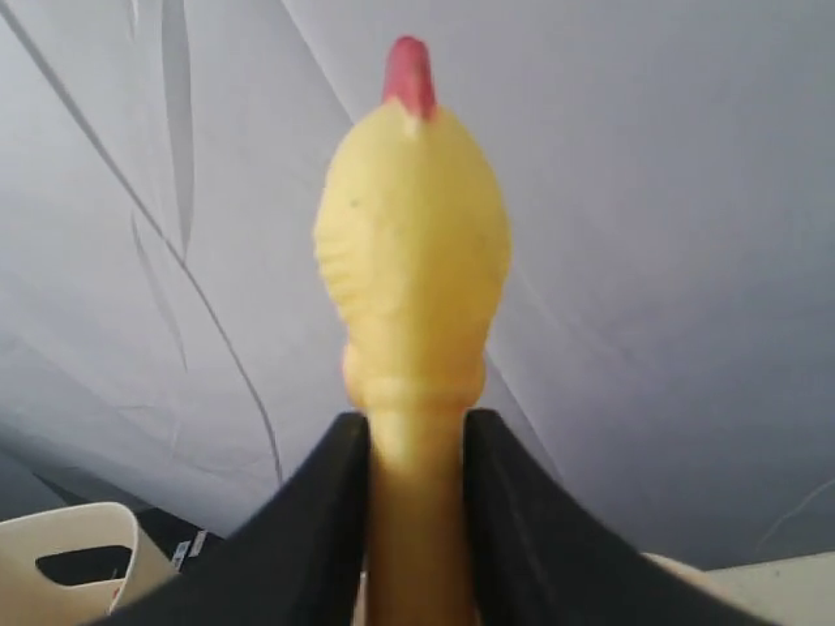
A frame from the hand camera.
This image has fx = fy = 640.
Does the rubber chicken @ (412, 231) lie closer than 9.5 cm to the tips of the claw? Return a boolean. true
